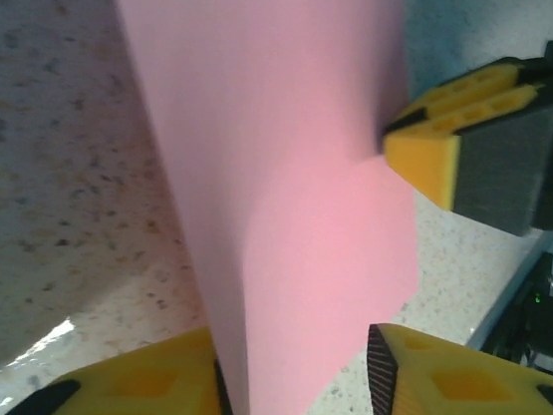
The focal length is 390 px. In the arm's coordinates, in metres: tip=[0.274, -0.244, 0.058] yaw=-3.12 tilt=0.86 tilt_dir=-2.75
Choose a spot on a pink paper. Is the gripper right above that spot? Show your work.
Pink paper: pixel (268, 60)
Where the gripper would land: (197, 284)
Offset right in the picture ~ 0.031 m
Offset up in the picture ~ 0.073 m
Picture right, in the arm's axes = (cos(yaw), sin(yaw)) = (cos(-3.12), sin(-3.12)) = (-1.000, -0.022)
Picture up, in the arm's axes = (-sin(yaw), cos(yaw)) = (0.022, -1.000)
Move = offset right * picture right + offset up * picture up = 0.031 * (-1.000, -0.022) + 0.073 * (0.022, -1.000) = (-0.029, -0.074) m
Goal = tip + move = (0.274, -0.244) + (-0.029, -0.074) = (0.245, -0.318) m
Length of the move = sqrt((-0.029)**2 + (-0.074)**2) = 0.079 m
Lined up (within 0.02 m)? 0.079 >= 0.02, so no
